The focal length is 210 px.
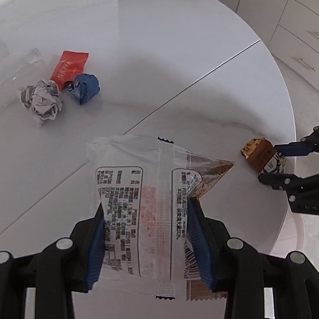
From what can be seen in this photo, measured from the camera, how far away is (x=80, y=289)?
6.1 centimetres

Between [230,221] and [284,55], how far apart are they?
189.2cm

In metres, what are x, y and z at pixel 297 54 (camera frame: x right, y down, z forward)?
(1.189, -0.874, 1.378)

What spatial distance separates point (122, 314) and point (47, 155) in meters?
0.21

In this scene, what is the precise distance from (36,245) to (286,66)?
2.09 m

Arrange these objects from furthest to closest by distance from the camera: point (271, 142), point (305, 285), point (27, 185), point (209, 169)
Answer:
1. point (271, 142)
2. point (27, 185)
3. point (209, 169)
4. point (305, 285)

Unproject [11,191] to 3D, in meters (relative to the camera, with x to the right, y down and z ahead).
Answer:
(-0.185, 0.042, 0.220)

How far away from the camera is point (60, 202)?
8.75 inches

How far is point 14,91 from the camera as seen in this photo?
11.35 inches

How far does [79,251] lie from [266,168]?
9.54 inches

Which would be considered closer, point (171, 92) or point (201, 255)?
point (201, 255)

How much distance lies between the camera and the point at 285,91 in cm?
33.5

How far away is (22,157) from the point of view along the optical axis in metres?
0.24

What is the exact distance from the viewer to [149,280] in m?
0.09

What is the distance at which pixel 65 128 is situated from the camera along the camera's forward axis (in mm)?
264

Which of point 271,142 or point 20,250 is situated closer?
point 20,250

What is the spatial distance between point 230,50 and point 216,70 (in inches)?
3.30

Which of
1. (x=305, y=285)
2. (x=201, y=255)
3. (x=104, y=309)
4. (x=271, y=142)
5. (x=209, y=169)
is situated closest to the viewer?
(x=305, y=285)

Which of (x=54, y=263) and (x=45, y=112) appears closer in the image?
(x=54, y=263)

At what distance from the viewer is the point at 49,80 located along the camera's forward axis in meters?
0.27

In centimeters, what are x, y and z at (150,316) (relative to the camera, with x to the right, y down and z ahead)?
(-0.7, 16.3, 17.9)

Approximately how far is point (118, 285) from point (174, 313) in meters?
0.14

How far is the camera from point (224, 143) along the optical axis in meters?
0.27
